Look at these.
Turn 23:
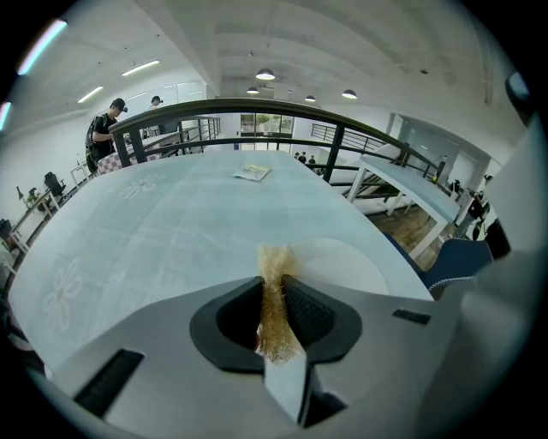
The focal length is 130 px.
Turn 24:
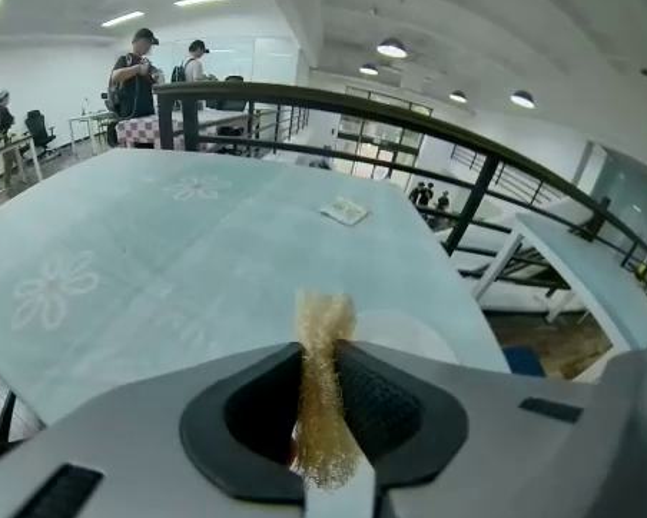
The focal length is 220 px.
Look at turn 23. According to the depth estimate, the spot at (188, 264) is 140 mm from the camera.
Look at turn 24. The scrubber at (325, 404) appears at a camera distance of 103 mm.
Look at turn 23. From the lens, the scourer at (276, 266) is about 115 mm away.
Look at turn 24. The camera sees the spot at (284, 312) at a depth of 243 mm.
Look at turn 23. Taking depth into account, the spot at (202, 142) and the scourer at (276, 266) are 802 mm apart.
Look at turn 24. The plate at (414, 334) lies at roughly 242 mm from the camera.
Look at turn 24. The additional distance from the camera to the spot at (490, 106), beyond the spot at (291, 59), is 1087 mm.
